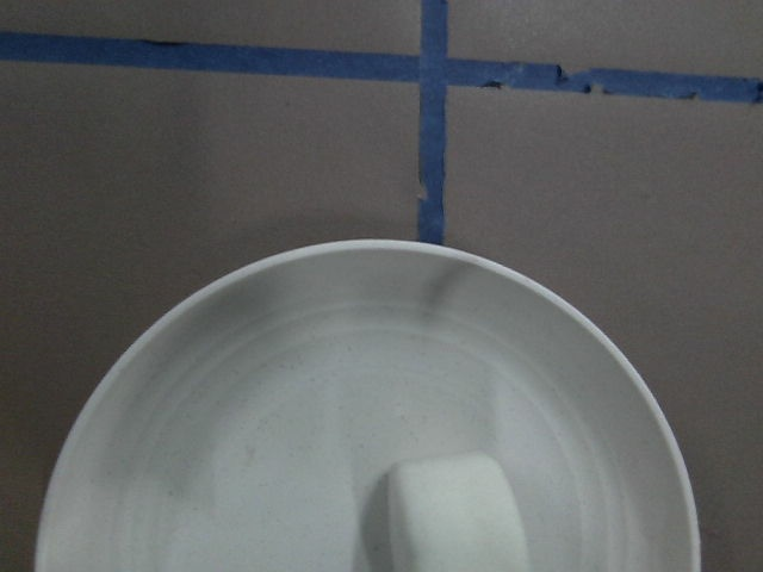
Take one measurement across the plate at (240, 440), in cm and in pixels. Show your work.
Real size ~ 16.8 cm
Edges: (86, 406), (657, 406)
Apparent size = 657 - 86 = 571 px
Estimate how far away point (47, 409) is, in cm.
18.2
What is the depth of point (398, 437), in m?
0.186
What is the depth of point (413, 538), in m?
0.172
